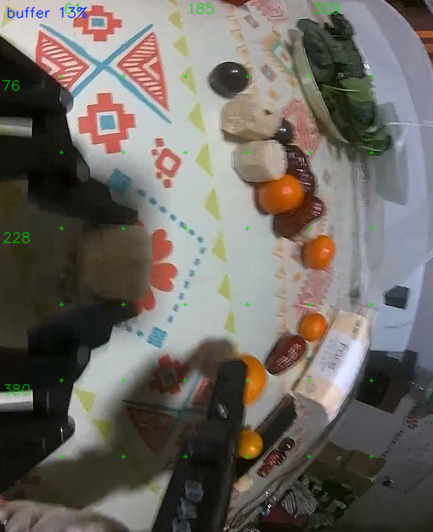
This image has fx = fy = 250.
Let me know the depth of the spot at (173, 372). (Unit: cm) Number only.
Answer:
16.6
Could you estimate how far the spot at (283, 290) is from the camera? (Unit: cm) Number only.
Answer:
23.8
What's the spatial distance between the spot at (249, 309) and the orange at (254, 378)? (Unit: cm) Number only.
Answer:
7.2
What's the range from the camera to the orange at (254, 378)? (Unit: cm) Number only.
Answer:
14.5
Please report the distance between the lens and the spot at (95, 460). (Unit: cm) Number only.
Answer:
12.9
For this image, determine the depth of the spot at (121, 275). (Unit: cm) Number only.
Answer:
10.7
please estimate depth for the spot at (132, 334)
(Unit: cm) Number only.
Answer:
14.0
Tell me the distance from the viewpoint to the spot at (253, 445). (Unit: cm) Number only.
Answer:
21.4
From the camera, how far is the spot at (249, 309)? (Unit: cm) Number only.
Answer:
20.8
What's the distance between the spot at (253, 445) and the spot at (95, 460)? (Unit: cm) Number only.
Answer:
16.1
